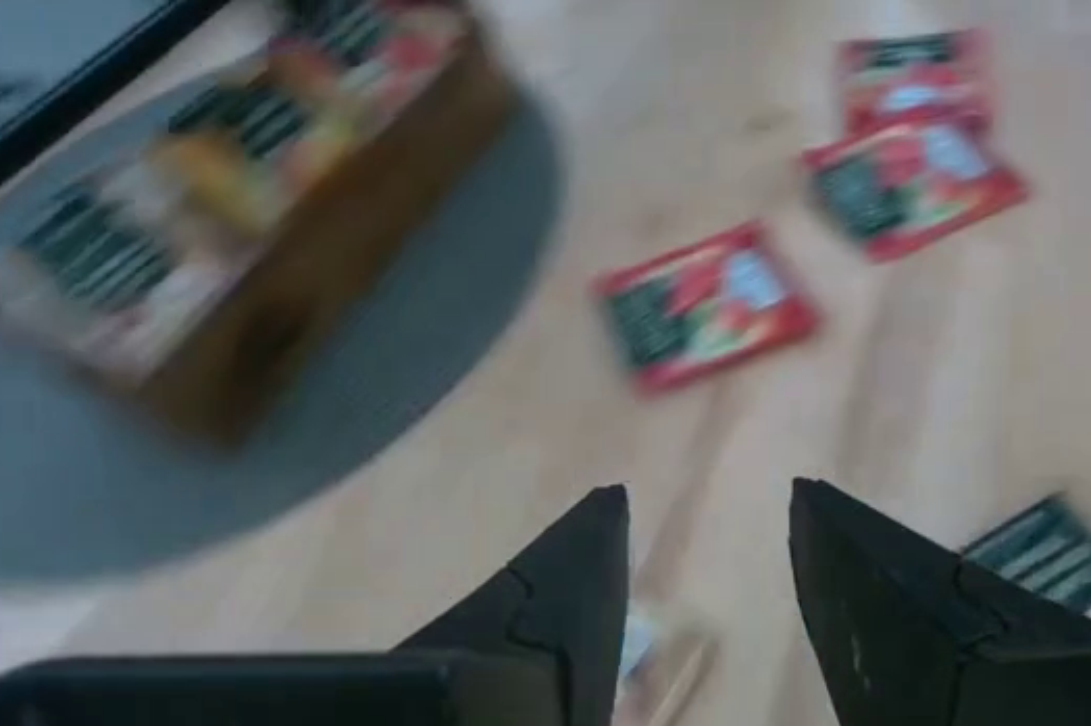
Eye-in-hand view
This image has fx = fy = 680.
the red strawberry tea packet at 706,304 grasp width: 7.3 centimetres
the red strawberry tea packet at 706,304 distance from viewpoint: 26.8 centimetres
